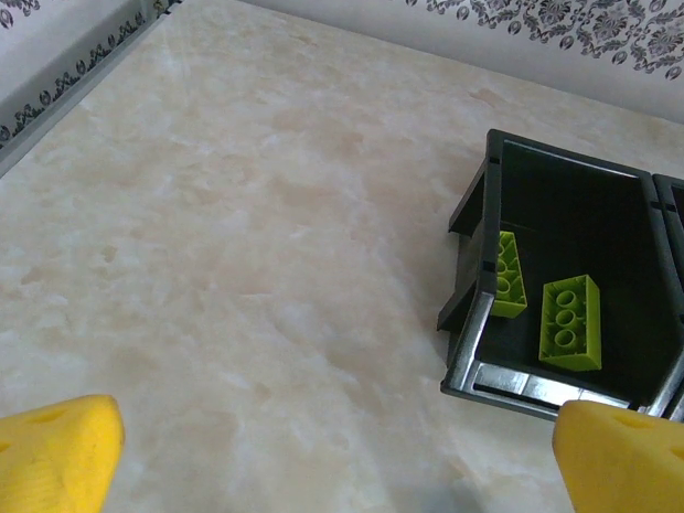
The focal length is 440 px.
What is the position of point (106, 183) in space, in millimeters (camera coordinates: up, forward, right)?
(57, 334, -184)

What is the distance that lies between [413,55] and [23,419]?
0.517 meters

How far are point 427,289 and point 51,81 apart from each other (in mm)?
428

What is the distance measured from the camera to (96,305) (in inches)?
10.89

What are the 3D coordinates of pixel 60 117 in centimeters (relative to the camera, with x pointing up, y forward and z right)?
(12.0, 37.0, -24.4)

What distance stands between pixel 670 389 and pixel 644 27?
400 mm

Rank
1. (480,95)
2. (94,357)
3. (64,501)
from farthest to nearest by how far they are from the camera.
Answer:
(480,95) → (94,357) → (64,501)

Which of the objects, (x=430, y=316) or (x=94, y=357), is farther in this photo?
(x=430, y=316)

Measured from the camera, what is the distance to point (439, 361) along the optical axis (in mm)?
290

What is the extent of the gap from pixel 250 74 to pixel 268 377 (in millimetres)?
314

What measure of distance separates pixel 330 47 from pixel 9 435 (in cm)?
49.4

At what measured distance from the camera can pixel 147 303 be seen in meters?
0.282

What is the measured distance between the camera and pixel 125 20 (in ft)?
1.668

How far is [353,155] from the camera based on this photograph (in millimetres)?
392

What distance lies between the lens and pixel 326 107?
42.5 cm

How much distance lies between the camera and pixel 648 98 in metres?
0.503

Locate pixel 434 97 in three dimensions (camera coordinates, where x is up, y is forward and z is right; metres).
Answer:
(0.167, 0.460, 0.097)

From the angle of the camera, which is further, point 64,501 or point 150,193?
point 150,193

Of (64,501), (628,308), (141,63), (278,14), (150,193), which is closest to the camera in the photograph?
(64,501)

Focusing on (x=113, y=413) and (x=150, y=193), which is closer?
(x=113, y=413)

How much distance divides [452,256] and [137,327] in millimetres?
233

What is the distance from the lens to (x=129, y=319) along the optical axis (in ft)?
0.901

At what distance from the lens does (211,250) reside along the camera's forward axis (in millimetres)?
313
